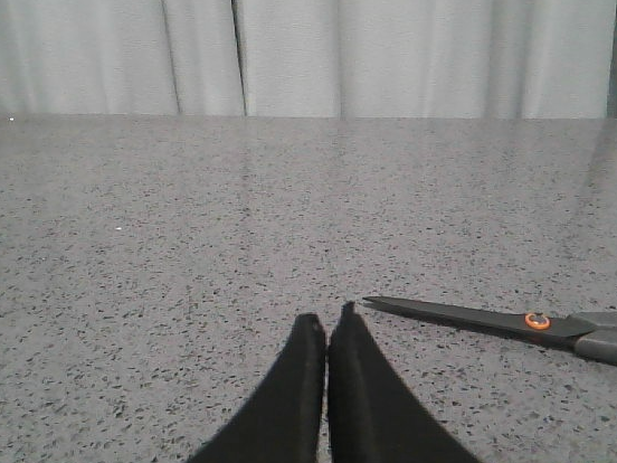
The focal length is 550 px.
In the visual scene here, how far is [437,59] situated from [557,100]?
0.142 m

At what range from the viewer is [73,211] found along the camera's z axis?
0.384m

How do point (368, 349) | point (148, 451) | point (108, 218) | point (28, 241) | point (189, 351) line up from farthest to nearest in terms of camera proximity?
point (108, 218), point (28, 241), point (189, 351), point (148, 451), point (368, 349)

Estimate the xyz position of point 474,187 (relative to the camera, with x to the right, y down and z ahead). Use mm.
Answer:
(128, -34, 419)

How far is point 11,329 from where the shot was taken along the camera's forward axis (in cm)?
26.9

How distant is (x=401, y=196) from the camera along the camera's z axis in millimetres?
405

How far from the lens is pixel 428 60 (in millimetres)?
565

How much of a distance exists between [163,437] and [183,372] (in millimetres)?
34

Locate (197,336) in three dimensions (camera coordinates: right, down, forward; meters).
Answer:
(-0.051, 0.048, 0.262)

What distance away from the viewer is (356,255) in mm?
327

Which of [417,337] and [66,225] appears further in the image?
[66,225]

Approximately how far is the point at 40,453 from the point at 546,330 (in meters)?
0.210

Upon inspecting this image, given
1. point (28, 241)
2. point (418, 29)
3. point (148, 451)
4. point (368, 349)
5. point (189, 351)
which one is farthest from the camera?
point (418, 29)

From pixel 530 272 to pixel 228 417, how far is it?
0.612 ft

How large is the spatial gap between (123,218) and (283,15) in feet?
0.949

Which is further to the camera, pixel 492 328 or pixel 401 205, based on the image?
pixel 401 205

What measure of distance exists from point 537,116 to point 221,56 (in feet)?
1.138

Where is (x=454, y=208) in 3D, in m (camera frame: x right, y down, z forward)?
(0.103, -0.016, 0.385)

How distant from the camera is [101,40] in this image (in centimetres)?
56.7

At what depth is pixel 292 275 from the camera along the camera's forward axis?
0.308m

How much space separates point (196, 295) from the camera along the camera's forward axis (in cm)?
29.1

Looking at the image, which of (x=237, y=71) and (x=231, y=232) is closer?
(x=231, y=232)

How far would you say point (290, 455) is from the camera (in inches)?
2.67
